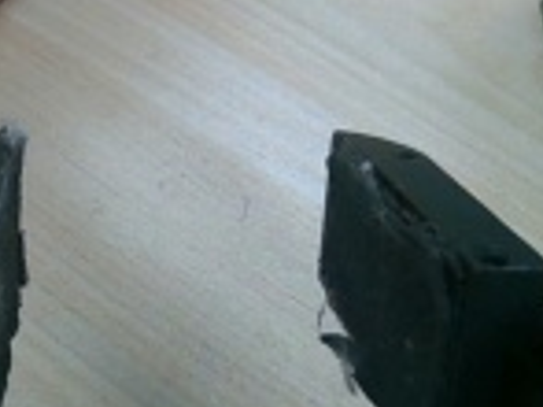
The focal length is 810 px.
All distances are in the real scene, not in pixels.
From the spot at pixel (507, 257), how far is the spot at pixel (386, 86)? 10.4 cm.
how far away is the spot at pixel (16, 61) from the camera in this shot 16.8 cm.
Checking: how far is the spot at pixel (326, 131) from the spot at pixel (90, 49)? 5.4 cm.
Estimate depth: the spot at pixel (179, 172). 16.3 cm.
What is the direct line distance between the spot at pixel (16, 61) and the spot at pixel (500, 12)? 10.8 cm.
quick check: the spot at pixel (507, 257) or the spot at pixel (90, 49) closer to cam? The spot at pixel (507, 257).
How far does the camera sit from the spot at pixel (500, 12)? 19.0 cm.
